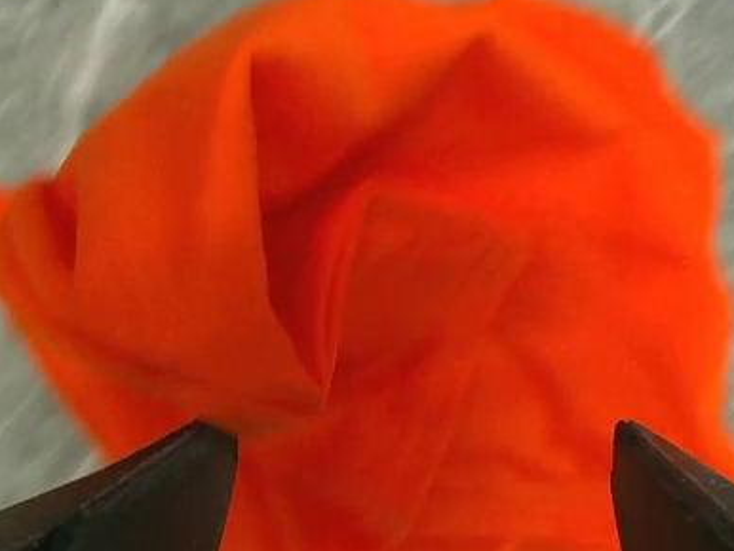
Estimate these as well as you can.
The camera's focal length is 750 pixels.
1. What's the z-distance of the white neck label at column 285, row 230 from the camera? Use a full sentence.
This image doesn't seem to have a white neck label in it.
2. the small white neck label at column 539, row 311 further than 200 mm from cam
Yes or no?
There isn't a small white neck label in this view.
3. Need depth of the surface at column 710, row 496 from the camera. Tell me briefly.
Looks like 94 mm.
4. Locate an orange t-shirt with one point.
column 398, row 304
5. how far apart the surface at column 29, row 29 and the surface at column 563, row 513
Tell me briefly.
About 263 mm.
